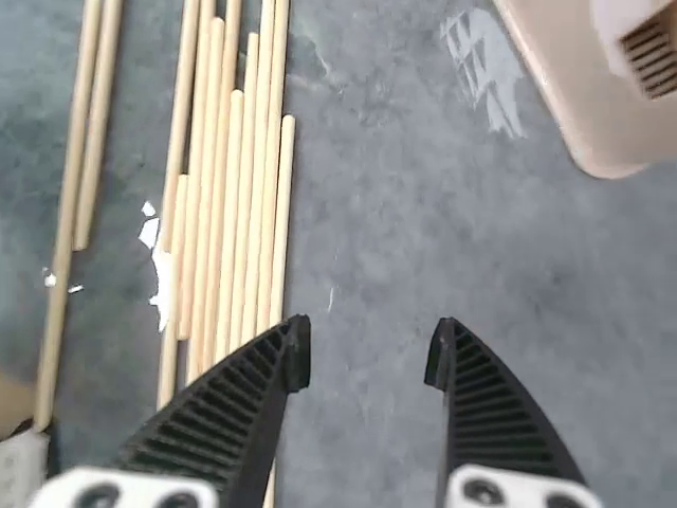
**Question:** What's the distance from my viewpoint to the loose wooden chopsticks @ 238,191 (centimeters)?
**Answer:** 21.5

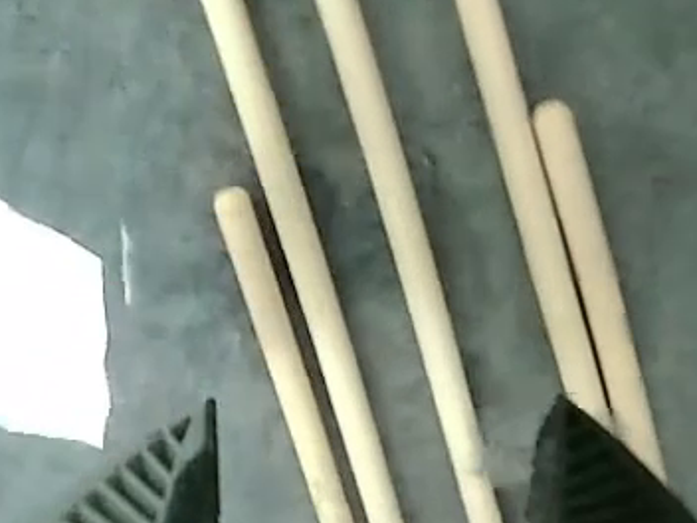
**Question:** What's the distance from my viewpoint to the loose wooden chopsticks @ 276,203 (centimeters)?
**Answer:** 13.7

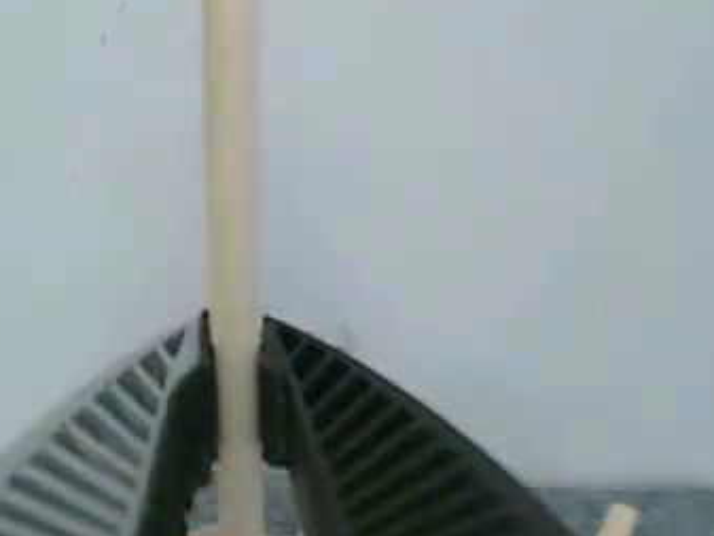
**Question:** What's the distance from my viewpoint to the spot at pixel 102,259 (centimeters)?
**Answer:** 34.7

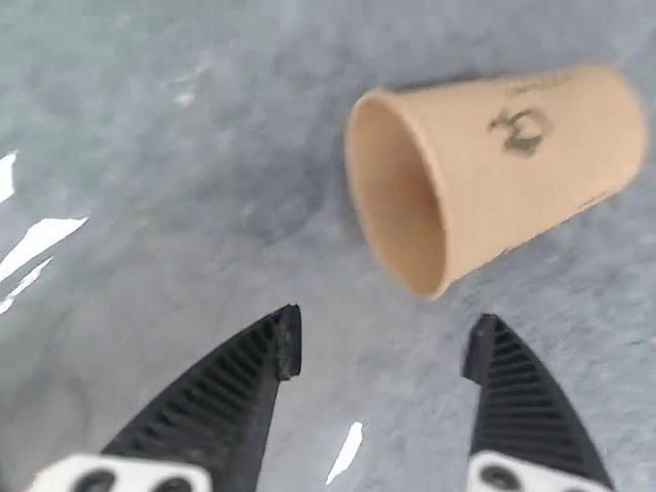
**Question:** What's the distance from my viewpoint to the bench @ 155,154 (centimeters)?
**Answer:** 18.4

